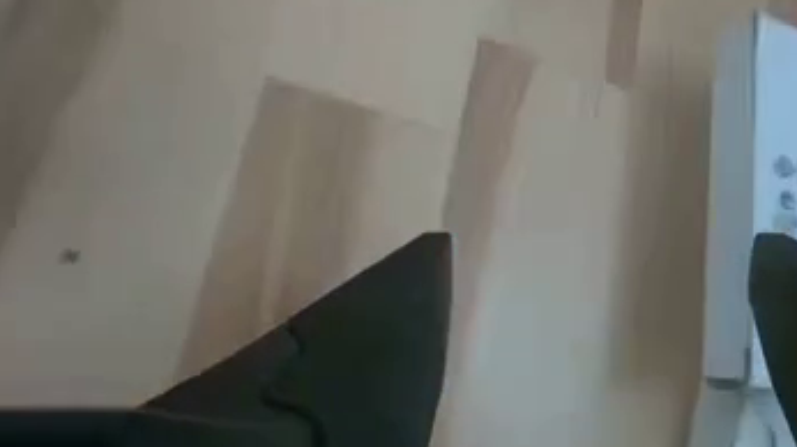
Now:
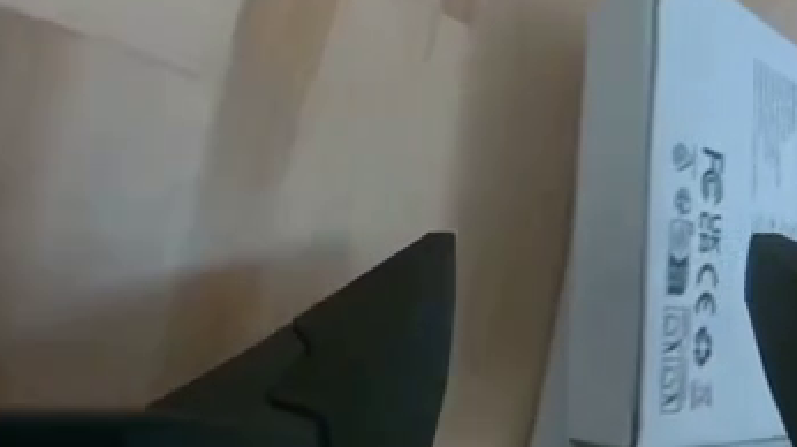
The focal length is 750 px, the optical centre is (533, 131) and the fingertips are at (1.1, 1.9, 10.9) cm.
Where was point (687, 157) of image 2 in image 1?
[790, 168]
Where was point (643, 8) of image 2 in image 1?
[744, 58]
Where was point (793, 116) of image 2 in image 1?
out of view
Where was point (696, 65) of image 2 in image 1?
[792, 94]
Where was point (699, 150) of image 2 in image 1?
out of view
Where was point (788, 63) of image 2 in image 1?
out of view
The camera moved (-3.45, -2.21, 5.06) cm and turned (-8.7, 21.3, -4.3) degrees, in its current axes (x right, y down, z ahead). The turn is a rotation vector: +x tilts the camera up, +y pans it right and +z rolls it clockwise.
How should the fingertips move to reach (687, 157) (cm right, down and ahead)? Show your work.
In image 1: (790, 168)
Lens distortion: small
Corrected for the turn = (790, 168) rotated by (8.7, -21.3, 4.3) degrees = (503, 62)
Parallax in x = 503 - 687 = -184 px
Pixels from centre = 503 - 533 = -30 px
Depth = (focal length * move right - pixels from centre * move ahead) / parallax = (750 * (-3.45) - (-30) * 5.06) / (-184) = (-2587.5 - (-151.8)) / (-184) = -2435.7 / (-184) = 13.2 cm
Right of the camera = (x - centre x) * depth / focal length = (687 - 533) * 13.2 / 750 = 2.7 cm
Down from the camera = (y - centre y) * depth / focal length = (157 - 131) * 13.2 / 750 = 0.5 cm
From the fingertips = (right, down, depth) - fingertips = (2.7, 0.5, 13.2) - (1.1, 1.9, 10.9) = (1.6, -1.4, 2.3) cm
Would the fingertips close on that exact spot? no
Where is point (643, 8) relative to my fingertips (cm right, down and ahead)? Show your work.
In image 1: (744, 58)
Lens distortion: small
Corrected for the turn = (744, 58) rotated by (8.7, -21.3, 4.3) degrees = (470, -51)
Parallax in x = 470 - 643 = -173 px
Pixels from centre = 470 - 533 = -63 px
Depth = (focal length * move right - pixels from centre * move ahead) / parallax = (750 * (-3.45) - (-63) * 5.06) / (-173) = (-2587.5 - (-318.78)) / (-173) = -2268.72 / (-173) = 13.1 cm
Right of the camera = (x - centre x) * depth / focal length = (643 - 533) * 13.1 / 750 = 1.9 cm
Down from the camera = (y - centre y) * depth / focal length = (8 - 131) * 13.1 / 750 = -2.1 cm
From the fingertips = (right, down, depth) - fingertips = (1.9, -2.1, 13.1) - (1.1, 1.9, 10.9) = (0.8, -4.0, 2.2) cm
Would the fingertips close on that exact spot? no
